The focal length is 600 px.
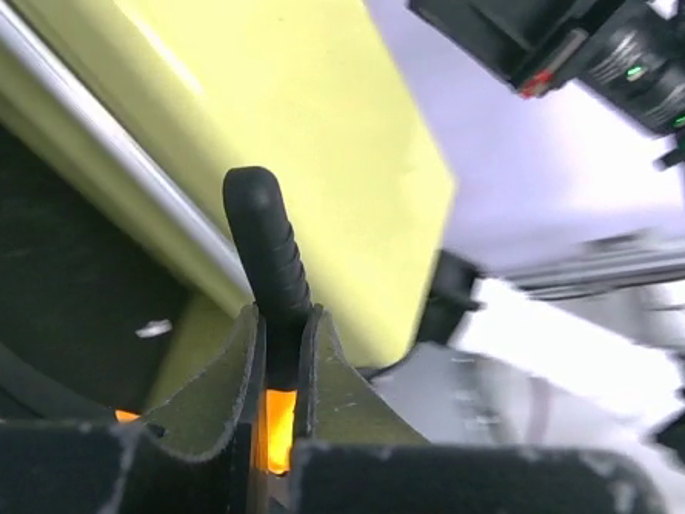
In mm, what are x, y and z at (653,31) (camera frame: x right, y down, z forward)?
(189, -137, 369)

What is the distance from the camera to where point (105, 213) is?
36.5 centimetres

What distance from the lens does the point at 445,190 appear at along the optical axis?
391 millimetres

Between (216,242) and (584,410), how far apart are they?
93.5 centimetres

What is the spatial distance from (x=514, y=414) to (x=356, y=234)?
90.9 centimetres

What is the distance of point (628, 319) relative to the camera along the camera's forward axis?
89.7 centimetres

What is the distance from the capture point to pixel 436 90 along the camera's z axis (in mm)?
752

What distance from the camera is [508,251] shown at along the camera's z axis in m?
0.934

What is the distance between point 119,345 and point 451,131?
0.555 meters

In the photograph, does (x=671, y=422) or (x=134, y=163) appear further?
(x=671, y=422)

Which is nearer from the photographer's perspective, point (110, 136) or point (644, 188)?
point (110, 136)

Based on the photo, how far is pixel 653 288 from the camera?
2.842 ft

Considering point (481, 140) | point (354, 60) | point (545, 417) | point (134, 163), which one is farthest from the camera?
point (545, 417)

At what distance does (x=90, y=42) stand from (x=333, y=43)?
0.123 meters

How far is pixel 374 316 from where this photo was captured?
30.9 cm

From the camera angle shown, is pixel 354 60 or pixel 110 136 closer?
pixel 110 136

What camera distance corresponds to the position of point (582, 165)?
0.794 m

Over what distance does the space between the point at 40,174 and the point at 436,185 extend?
0.234 m

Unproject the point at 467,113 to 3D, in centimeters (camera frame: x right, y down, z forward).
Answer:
(15.8, -18.3, 76.9)

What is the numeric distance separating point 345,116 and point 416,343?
0.314 metres

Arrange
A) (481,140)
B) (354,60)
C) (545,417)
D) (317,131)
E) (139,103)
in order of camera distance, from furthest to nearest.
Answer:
(545,417)
(481,140)
(354,60)
(317,131)
(139,103)

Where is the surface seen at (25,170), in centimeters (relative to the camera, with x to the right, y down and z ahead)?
(-17.5, -4.8, 32.4)

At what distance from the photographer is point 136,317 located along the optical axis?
37.9cm
